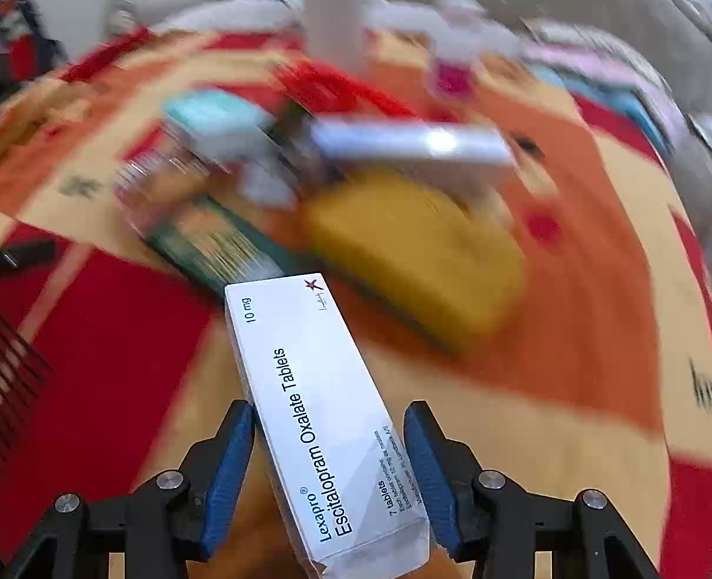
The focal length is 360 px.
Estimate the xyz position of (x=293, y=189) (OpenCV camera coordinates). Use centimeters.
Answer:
(-3.7, -6.2, 21.6)

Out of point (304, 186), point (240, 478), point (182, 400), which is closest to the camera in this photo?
point (240, 478)

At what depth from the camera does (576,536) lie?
2.22 inches

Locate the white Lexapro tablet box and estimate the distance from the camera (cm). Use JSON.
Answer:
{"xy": [320, 430], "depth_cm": 10.7}

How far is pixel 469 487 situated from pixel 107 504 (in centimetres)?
8.8

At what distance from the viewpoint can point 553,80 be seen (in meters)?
0.695

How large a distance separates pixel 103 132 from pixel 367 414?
0.388 m

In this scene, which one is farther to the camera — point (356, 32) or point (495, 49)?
point (495, 49)

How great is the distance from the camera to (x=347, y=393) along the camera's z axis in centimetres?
11.8

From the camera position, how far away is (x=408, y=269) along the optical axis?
0.152m

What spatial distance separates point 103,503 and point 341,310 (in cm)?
13.3

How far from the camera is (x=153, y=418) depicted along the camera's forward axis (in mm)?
137

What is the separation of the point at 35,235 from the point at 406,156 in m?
0.289

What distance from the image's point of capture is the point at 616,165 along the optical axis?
0.919 feet

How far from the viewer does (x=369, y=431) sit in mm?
110

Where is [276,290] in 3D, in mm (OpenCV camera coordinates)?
(-32, 0, 144)

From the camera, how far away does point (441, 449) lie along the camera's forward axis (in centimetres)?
8.8

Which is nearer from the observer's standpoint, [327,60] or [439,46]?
[439,46]
